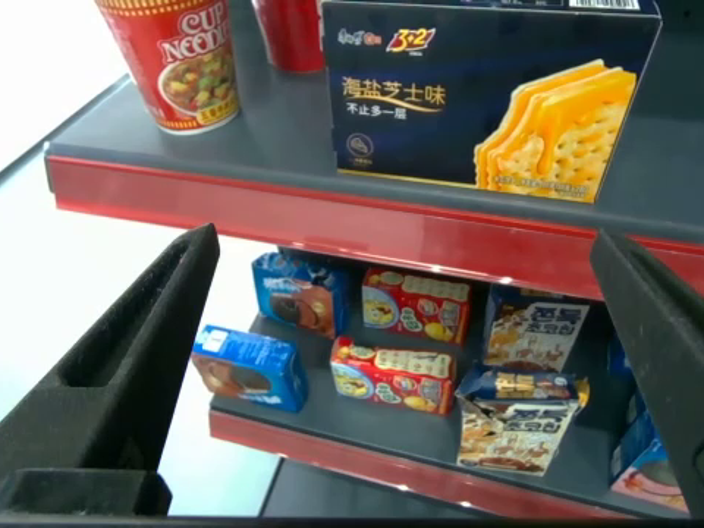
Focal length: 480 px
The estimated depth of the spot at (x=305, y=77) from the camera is 395 millimetres.
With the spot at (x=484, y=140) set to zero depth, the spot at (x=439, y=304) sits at 358 millimetres.
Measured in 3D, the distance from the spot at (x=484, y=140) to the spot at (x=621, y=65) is 72 millimetres.
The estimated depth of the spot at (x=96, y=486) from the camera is 64 millimetres.
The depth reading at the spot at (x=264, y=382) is 577 millimetres.
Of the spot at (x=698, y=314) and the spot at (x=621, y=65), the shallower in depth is the spot at (x=698, y=314).
